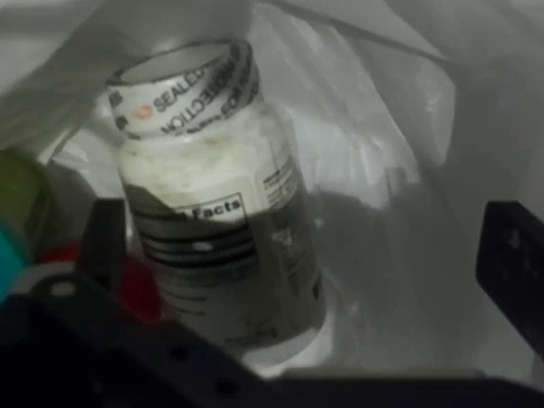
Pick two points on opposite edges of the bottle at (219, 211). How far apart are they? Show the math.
Physical span ~ 8.1 cm
Opposite edges: (175, 49), (257, 346)
Apparent span = sqrt((257 - 175)**2 + (346 - 49)**2) = 308 px
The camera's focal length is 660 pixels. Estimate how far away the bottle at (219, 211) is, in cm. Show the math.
Distance from the camera = focal length * physical span / apparent span = 660 * 8.1 / 308 = 17.4 cm
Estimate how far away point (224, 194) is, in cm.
16.1
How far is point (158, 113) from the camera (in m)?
0.160
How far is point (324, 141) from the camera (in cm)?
19.3
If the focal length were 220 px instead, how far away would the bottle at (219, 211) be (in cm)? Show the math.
Distance from the camera = focal length * physical span / apparent span = 220 * 8.1 / 308 = 5.8 cm
